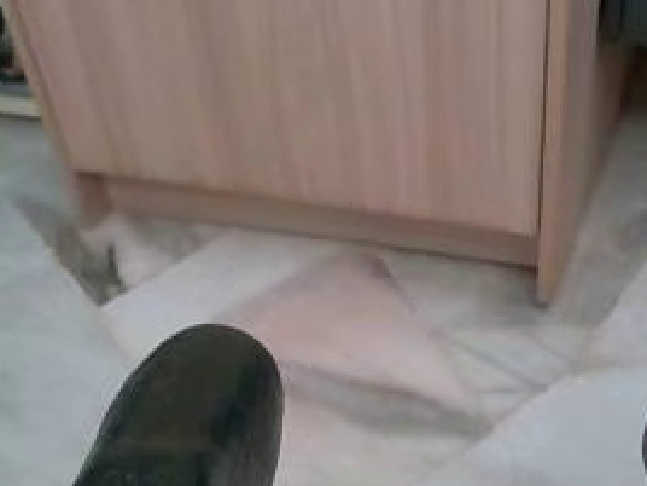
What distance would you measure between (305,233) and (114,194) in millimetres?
240

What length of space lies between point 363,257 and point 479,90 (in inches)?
11.23

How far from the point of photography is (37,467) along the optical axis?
91.3cm

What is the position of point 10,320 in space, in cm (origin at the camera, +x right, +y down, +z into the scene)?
(-34.2, 8.8, 109.0)

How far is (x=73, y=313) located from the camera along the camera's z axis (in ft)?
3.57

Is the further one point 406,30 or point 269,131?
point 269,131

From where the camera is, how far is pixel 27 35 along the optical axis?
3.469 feet

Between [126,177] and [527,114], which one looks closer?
[527,114]

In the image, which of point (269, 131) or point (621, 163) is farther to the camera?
point (621, 163)

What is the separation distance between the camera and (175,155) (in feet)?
3.56

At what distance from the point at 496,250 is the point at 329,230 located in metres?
0.20

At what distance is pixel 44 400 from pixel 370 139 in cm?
41.6

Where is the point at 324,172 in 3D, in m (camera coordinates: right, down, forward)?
(0.003, -0.069, 1.023)

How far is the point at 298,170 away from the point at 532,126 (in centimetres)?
25.9

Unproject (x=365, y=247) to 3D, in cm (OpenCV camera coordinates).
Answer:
(5.0, 0.8, 112.7)

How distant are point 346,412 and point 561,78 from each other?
365 mm

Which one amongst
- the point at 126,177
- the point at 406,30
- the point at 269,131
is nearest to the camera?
the point at 406,30

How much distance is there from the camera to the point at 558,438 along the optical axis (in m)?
0.87

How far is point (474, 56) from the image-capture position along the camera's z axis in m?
0.88

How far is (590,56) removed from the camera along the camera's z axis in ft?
3.16

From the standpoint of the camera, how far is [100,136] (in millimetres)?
1110

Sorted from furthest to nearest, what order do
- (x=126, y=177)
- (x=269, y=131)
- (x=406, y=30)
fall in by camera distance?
1. (x=126, y=177)
2. (x=269, y=131)
3. (x=406, y=30)

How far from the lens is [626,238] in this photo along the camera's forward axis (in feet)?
3.59
